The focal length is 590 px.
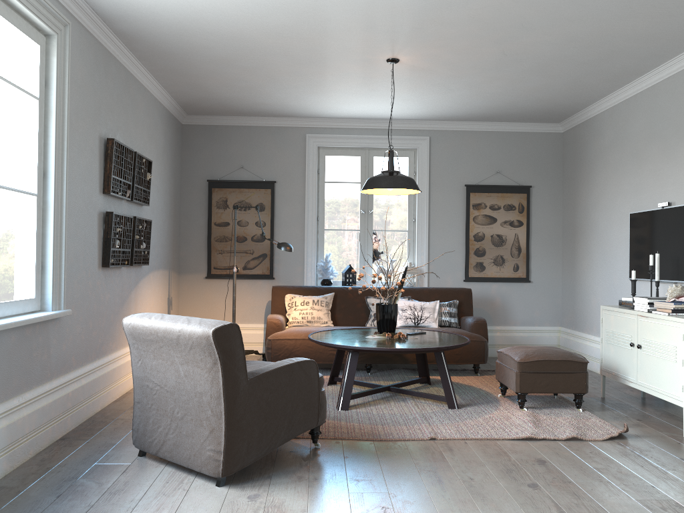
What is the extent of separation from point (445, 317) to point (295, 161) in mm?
2488

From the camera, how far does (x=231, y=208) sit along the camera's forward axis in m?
6.80

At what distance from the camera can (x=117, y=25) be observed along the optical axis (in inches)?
165

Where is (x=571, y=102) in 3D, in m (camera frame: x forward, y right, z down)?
(6.02, 2.33, -1.53)

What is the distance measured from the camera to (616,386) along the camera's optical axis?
17.5 ft

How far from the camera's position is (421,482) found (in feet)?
9.68

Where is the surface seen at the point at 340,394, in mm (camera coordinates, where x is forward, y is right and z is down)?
(4342, -12, 1039)

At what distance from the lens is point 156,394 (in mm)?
3167

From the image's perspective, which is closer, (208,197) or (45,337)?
(45,337)

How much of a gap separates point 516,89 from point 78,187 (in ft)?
12.9

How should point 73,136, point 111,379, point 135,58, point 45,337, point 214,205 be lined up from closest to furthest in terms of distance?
point 45,337 → point 73,136 → point 111,379 → point 135,58 → point 214,205

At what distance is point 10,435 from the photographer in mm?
3016

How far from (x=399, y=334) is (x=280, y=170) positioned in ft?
9.73

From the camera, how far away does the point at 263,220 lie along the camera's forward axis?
6.82 metres

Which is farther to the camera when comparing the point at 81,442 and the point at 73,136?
the point at 73,136

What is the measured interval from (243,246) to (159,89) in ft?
6.48

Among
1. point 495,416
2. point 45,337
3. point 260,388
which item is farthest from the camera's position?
point 495,416

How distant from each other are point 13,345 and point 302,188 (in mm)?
4159

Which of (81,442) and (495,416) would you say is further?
(495,416)

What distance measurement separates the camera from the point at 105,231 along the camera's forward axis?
4.37 meters

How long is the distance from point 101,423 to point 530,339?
4835 millimetres

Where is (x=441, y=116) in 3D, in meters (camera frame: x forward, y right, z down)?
(6.67, 1.12, -1.53)

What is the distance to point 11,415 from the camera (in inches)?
120
